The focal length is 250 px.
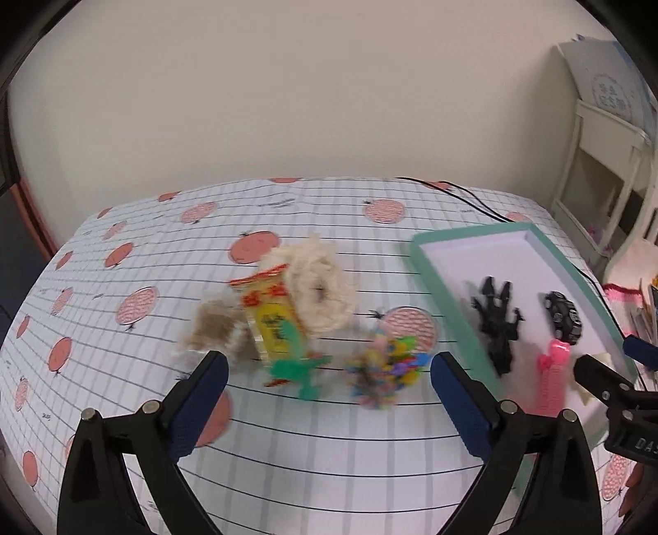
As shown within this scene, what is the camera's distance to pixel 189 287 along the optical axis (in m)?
0.275

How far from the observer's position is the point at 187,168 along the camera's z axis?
1.618 ft

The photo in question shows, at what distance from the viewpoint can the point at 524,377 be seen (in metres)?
0.169

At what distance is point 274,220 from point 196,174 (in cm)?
32.0

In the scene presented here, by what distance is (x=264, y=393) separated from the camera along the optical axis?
0.188 meters

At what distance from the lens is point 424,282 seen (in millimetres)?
257

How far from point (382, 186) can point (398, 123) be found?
0.139 m

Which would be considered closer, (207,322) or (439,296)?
(207,322)

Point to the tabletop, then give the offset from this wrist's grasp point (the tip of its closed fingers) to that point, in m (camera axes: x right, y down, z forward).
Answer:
(123, 370), offset (-0.222, 0.060, 0.064)

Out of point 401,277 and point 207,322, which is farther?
point 401,277

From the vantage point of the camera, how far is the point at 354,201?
38.6 cm

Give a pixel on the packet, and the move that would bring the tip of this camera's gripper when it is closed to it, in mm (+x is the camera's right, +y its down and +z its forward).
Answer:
[273, 325], offset (-42, -2, 60)

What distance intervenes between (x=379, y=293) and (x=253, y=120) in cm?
42.6

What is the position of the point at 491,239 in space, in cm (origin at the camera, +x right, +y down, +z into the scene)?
(22.6, -6.1, 29.3)

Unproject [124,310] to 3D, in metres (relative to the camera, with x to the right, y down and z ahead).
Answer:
(-0.270, 0.036, 0.254)

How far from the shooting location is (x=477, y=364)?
0.175 meters

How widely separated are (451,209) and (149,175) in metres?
0.712

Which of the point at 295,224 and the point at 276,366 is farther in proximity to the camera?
the point at 295,224

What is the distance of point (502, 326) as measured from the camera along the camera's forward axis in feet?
0.595
